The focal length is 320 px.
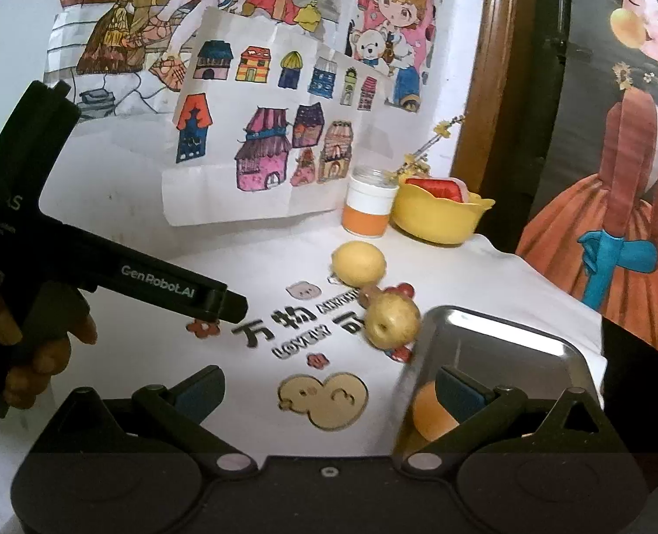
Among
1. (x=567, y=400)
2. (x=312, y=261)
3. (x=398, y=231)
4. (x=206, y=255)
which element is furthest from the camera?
(x=398, y=231)

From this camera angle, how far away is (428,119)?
661mm

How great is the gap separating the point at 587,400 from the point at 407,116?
0.639m

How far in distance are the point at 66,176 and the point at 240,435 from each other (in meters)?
0.294

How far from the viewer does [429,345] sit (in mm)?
298

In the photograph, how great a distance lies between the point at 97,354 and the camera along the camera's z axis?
21.3 centimetres

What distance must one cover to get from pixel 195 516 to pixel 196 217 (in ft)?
1.188

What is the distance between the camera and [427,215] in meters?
0.538

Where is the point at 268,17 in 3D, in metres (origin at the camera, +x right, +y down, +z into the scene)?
(-0.073, -0.310, 0.309)

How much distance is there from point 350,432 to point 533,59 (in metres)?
0.974

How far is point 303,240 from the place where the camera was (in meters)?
0.494

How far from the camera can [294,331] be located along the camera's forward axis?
0.299 metres

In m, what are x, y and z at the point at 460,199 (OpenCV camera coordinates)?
(0.228, -0.120, 0.530)

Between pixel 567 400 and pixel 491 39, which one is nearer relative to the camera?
pixel 567 400

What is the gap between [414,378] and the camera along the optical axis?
0.831 feet

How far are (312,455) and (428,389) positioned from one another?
9.3 cm

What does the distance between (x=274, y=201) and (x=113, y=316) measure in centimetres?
26.2

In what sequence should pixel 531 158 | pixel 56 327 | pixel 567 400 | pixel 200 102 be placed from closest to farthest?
pixel 567 400 < pixel 56 327 < pixel 200 102 < pixel 531 158

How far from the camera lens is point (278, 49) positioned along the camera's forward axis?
33.5 centimetres

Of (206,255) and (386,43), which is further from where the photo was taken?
(386,43)

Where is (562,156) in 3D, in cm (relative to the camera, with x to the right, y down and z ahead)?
(61.3, -30.7, 66.3)

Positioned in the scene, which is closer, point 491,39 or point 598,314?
point 598,314

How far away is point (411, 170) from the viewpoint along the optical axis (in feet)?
1.785
